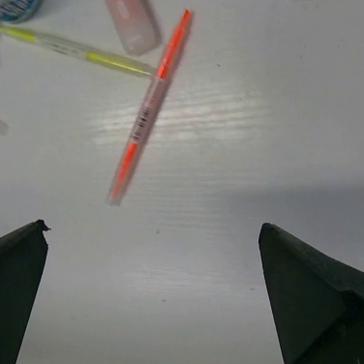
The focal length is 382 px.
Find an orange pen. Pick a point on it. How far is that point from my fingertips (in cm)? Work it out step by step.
Where the fingertips would meet: pixel (151, 233), depth ~ 14.9 cm
Orange pen: pixel (148, 109), depth ~ 25.9 cm
Ahead = object depth - fingertip depth = 25.9 - 14.9 = 11.0 cm
Right of the fingertips ~ -0.6 cm
Down from the fingertips ~ -7.0 cm
Total distance = sqrt(ahead**2 + right**2 + down**2) = sqrt(11.0**2 + (-0.6)**2 + (-7.0)**2) = 13.1 cm
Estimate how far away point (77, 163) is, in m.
0.294
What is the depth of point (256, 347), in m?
0.258
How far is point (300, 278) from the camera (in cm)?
10.4
